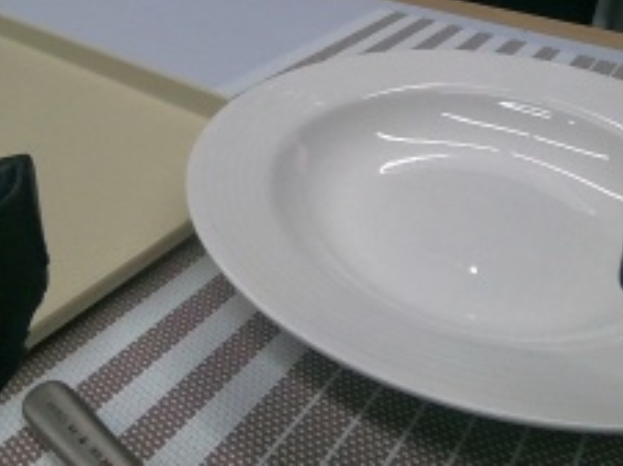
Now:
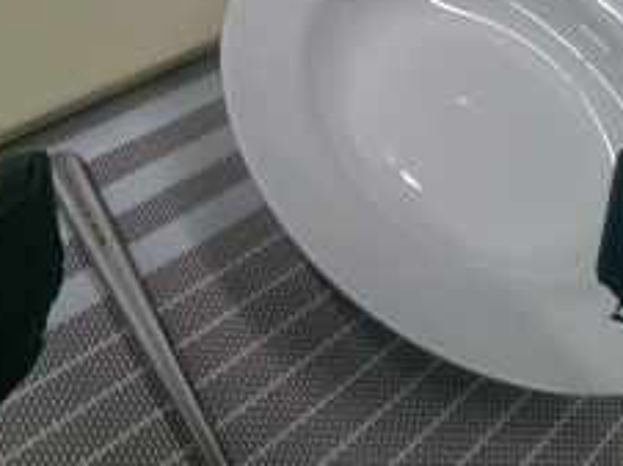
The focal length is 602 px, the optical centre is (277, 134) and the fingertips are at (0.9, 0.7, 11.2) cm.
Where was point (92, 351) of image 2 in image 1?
out of view
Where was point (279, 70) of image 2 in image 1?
[256, 217]
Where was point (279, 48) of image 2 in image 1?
[248, 199]
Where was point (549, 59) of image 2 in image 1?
[506, 151]
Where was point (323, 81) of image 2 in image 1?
[304, 225]
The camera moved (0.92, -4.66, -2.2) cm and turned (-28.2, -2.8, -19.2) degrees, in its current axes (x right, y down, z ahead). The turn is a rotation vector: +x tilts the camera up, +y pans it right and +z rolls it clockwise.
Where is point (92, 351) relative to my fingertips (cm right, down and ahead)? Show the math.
Match in image 1: out of view, so can't triangulate
Depth by eye ≈ 17.6 cm
Right of the camera = (x − centre x) × depth ÷ focal length = (92 − 277) × 17.6 ÷ 602 = -5.4 cm
Down from the camera = (y − centre y) × depth ÷ focal length = (351 − 134) × 17.6 ÷ 602 = 6.3 cm
Offset = (right, down, depth) − fingertips = (-5.4, 6.3, 17.6) − (0.9, 0.7, 11.2) = (-6.3, 5.6, 6.4) cm
Is that point where the fingertips would close? no
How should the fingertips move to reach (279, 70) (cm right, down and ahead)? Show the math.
Match in image 1: (256, 217)
Lens distortion: small
Without the rotation = (256, 217) rotated by (28.2, 2.8, 19.2) degrees = (310, -91)
Shift in y = -91 − 70 = -161 px
Pixels from centre = -91 − 134 = -225 px
Depth = (focal length × move down − pixels from centre × move ahead) ÷ shift = (602 × (-4.66) − (-225) × (-2.2)) ÷ (-161) = (-2805.32 − 495) ÷ (-161) = -3300.32 ÷ (-161) = 20.5 cm
Right of the camera = (x − centre x) × depth ÷ focal length = (279 − 277) × 20.5 ÷ 602 = 0.1 cm
Down from the camera = (y − centre y) × depth ÷ focal length = (70 − 134) × 20.5 ÷ 602 = -2.2 cm
Offset = (right, down, depth) − fingertips = (0.1, -2.2, 20.5) − (0.9, 0.7, 11.2) = (-0.8, -2.9, 9.3) cm
Is that point where the fingertips would close? no
